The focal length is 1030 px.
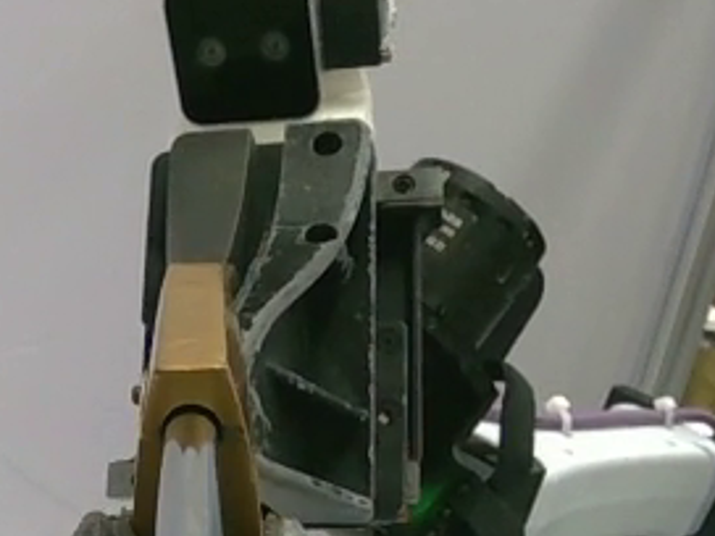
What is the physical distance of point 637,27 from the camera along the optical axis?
0.745m

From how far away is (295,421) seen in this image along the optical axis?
237 millimetres

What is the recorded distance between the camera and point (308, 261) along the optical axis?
9.01 inches

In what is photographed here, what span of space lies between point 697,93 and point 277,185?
573 mm

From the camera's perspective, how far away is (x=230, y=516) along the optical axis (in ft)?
0.415

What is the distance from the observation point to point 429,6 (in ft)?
2.300

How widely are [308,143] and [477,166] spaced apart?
0.485 m

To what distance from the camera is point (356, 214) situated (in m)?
0.256

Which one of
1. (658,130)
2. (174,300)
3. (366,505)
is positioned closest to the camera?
(174,300)

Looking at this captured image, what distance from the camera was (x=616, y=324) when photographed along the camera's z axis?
821 millimetres

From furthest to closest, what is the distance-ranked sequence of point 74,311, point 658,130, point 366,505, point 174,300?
point 658,130
point 74,311
point 366,505
point 174,300

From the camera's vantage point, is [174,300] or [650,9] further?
[650,9]

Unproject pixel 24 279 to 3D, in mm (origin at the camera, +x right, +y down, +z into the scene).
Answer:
(-227, 7, 687)

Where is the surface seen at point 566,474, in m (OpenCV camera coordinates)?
(0.088, 0.089, 0.449)

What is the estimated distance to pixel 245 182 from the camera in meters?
0.265

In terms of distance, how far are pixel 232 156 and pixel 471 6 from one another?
469 millimetres

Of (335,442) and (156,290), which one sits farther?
(156,290)

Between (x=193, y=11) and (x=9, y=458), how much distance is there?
524 millimetres

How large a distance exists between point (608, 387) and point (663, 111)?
21.1cm

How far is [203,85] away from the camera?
303 millimetres

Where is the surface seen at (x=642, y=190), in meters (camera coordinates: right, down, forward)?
(0.200, -0.052, 0.787)

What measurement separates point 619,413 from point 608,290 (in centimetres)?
27.6

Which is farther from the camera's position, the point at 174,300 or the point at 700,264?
the point at 700,264
